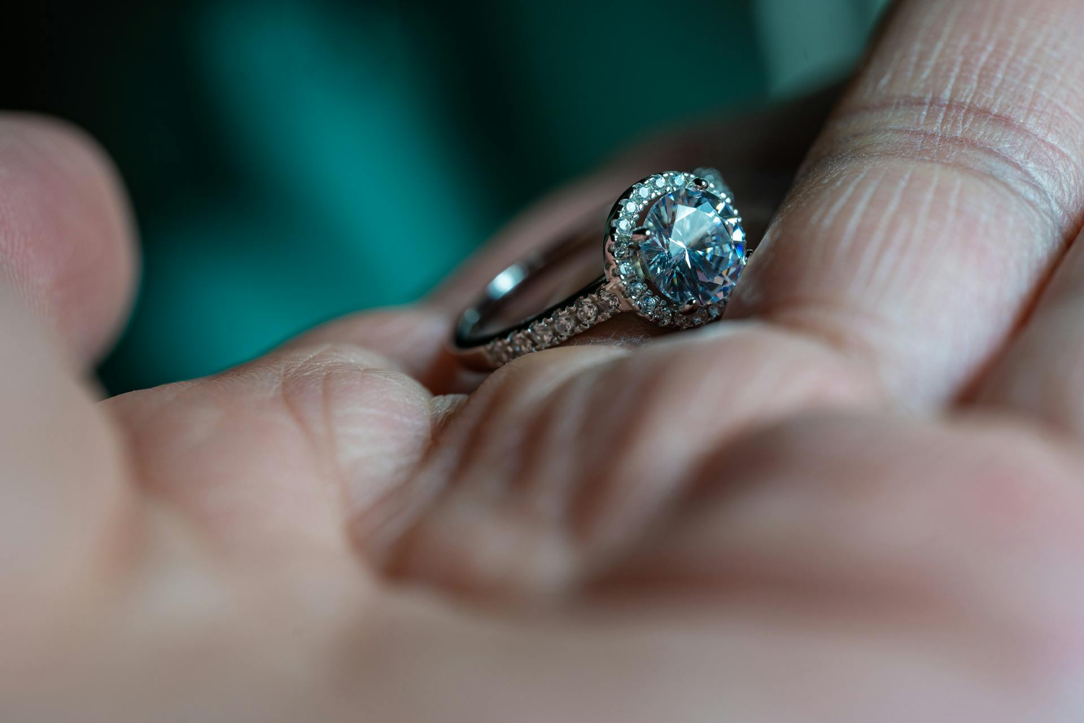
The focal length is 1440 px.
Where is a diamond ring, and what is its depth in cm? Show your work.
Location: (637, 276)
Edges: (452, 346), (741, 218)
Size in pixels = √((741 − 452)² + (346 − 218)²) = 316 px
Physical size ≈ 2.1 cm
Distance from the camera = focal length × physical size / size in pixels = 1440 × 2.1 / 316 = 9.6 cm
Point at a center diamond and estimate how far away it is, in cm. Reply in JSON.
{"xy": [693, 247], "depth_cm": 9.3}
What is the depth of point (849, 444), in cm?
6.6
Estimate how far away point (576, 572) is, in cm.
6.8
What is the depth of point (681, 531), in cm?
6.6
